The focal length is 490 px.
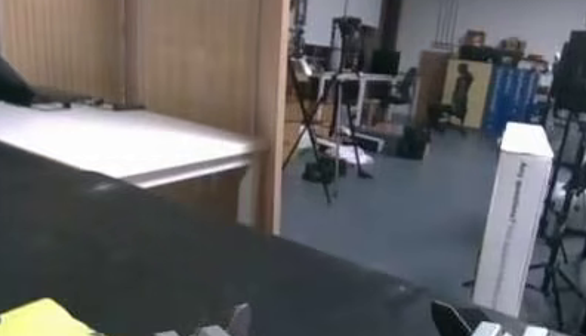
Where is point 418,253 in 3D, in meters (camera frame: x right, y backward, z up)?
(0.728, -2.773, -0.498)

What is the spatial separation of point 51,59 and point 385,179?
289.8cm

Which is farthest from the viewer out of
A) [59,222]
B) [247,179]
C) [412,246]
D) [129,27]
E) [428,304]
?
[412,246]

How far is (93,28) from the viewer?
221.1 centimetres

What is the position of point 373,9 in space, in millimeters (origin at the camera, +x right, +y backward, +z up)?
(1098, -6660, 2126)

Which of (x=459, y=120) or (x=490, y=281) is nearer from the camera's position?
(x=490, y=281)

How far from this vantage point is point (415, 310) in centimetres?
53.9

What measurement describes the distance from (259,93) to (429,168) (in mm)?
3578

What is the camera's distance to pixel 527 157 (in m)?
1.079

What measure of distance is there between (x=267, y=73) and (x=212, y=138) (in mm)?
256

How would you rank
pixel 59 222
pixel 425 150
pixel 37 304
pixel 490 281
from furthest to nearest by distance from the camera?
pixel 425 150 → pixel 490 281 → pixel 59 222 → pixel 37 304

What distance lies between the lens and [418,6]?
6.844 metres

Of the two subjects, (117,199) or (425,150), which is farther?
(425,150)

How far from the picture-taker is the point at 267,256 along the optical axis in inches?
25.32

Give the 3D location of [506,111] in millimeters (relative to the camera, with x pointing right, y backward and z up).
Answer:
(2971, -6654, 778)

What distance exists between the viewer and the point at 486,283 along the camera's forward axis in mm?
1162

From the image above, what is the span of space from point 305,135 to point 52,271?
4423mm

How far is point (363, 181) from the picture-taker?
13.754 feet

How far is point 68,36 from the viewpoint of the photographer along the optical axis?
217.3 cm

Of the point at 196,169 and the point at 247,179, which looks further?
the point at 247,179

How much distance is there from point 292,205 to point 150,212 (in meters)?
2.667

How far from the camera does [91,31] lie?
2.211m

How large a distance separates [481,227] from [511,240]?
7.643 ft
